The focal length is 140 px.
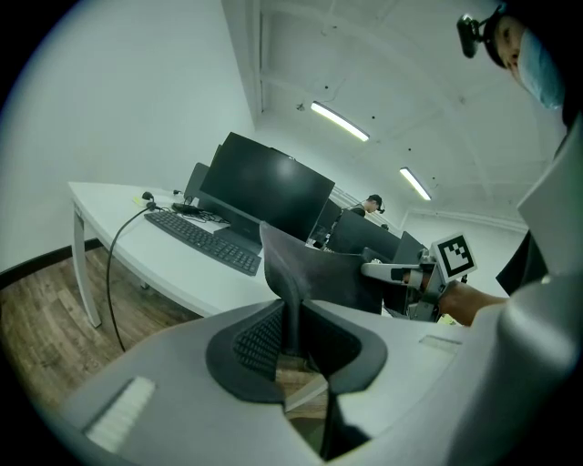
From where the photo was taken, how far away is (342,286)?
0.189 meters

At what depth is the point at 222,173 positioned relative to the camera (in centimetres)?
53.7

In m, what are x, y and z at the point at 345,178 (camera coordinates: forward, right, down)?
(3.381, 1.455, -1.443)

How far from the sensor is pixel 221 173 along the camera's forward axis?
0.536 meters

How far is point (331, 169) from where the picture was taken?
333.1 centimetres

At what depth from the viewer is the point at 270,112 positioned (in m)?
3.067

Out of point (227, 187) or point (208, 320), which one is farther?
point (227, 187)

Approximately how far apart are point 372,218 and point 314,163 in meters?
2.181

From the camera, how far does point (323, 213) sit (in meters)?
1.097

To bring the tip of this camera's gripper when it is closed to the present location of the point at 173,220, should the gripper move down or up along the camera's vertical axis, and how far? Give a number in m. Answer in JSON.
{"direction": "up", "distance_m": 0.095}

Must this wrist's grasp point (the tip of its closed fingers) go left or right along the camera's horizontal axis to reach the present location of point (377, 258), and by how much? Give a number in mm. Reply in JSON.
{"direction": "right", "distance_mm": 599}

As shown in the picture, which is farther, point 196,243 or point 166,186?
point 166,186

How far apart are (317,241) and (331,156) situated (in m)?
3.080

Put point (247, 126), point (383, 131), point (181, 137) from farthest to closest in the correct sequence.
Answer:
point (247, 126)
point (383, 131)
point (181, 137)

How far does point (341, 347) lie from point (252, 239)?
0.633 metres

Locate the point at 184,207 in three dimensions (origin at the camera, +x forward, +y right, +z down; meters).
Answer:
(0.532, -0.487, -0.118)

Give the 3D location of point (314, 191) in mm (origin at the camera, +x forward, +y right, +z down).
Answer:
(582, 104, -181)

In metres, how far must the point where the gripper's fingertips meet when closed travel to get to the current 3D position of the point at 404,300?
0.224

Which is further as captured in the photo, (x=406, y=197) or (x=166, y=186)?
(x=406, y=197)

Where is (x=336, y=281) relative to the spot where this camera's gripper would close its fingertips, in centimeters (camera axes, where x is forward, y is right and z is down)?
(7.8, 5.8, 1.8)

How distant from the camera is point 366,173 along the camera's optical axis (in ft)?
11.122

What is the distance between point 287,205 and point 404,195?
4.713 meters

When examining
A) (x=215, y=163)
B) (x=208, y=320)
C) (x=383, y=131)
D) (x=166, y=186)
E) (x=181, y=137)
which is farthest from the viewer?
(x=383, y=131)

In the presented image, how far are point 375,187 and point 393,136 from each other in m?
1.489

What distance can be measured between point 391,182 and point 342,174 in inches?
63.53

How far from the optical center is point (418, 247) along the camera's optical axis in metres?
0.700

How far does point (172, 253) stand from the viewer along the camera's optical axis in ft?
0.905
